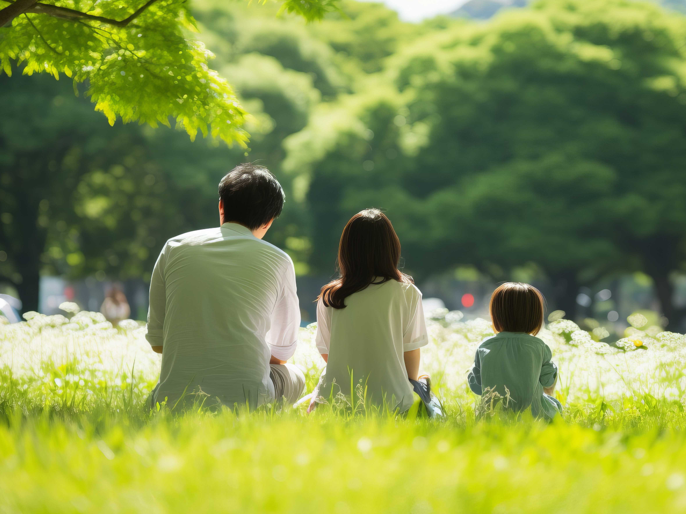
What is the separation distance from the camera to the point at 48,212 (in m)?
48.9

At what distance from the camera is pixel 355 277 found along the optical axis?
26.2ft

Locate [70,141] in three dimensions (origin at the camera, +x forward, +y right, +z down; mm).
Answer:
(46007, -9354, -3955)

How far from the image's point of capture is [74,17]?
9.98m

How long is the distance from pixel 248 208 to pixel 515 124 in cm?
4533

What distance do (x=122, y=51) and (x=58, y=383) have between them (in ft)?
8.84

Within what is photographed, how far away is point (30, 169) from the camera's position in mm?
47314

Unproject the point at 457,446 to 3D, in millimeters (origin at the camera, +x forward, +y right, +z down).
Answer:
(4579, 391, 649)

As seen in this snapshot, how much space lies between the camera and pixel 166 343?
292 inches

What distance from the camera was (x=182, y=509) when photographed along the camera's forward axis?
133 inches

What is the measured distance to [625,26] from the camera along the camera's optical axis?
2108 inches

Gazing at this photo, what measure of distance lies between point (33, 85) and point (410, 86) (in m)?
19.3

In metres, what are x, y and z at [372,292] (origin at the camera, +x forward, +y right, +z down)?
(7.85, 0.17, 0.21)

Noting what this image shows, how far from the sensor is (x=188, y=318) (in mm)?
7286

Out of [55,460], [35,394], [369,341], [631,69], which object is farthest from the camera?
[631,69]

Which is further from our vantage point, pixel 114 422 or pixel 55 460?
pixel 114 422

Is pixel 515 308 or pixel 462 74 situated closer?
pixel 515 308

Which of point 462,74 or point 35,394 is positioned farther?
point 462,74

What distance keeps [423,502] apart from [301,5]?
6732mm

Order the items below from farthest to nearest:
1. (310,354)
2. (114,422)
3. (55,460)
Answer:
1. (310,354)
2. (114,422)
3. (55,460)

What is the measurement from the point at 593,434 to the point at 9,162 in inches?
1569

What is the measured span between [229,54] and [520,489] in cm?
6124

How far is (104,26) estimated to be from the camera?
1047 cm
